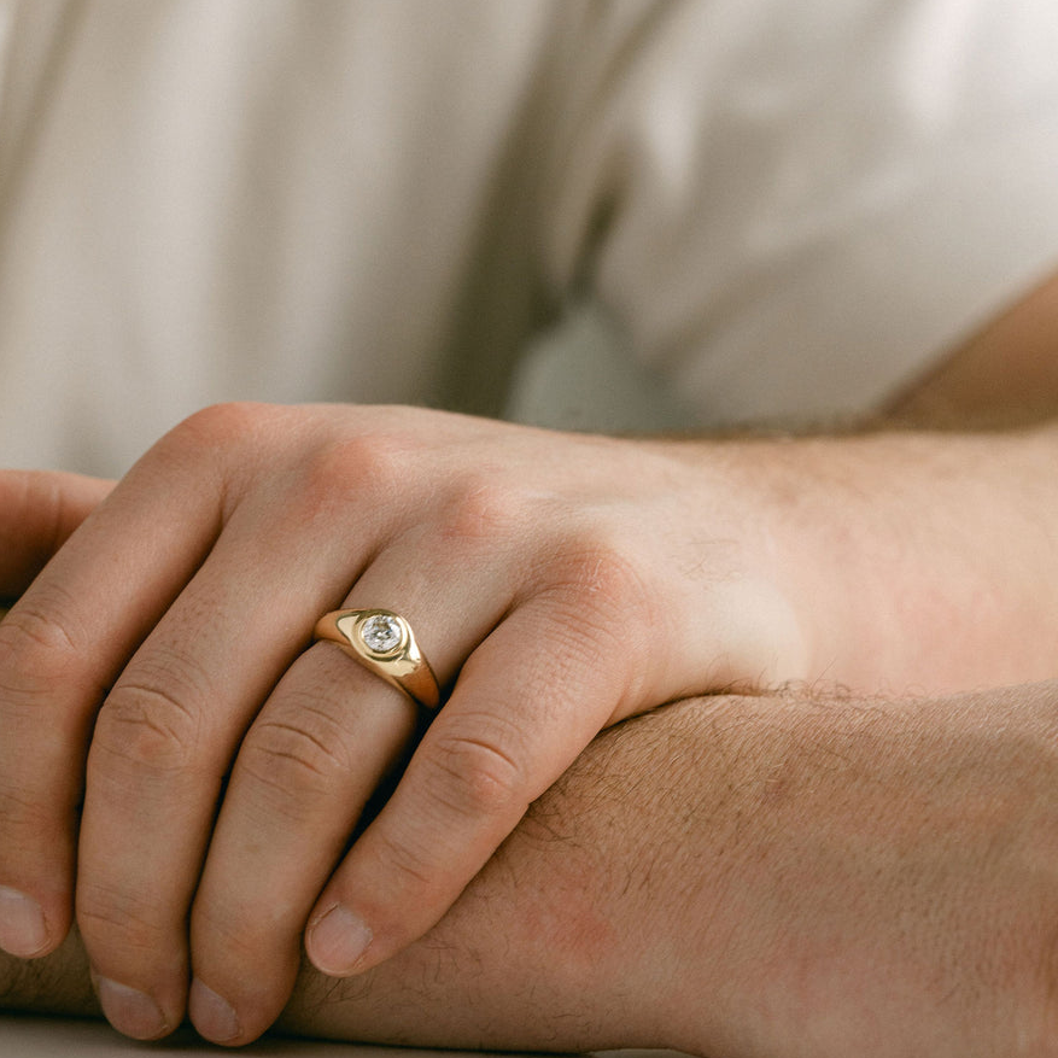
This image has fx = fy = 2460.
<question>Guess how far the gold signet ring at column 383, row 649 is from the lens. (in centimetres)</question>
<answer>42.5 cm</answer>
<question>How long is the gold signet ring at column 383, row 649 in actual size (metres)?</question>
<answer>0.023 m</answer>
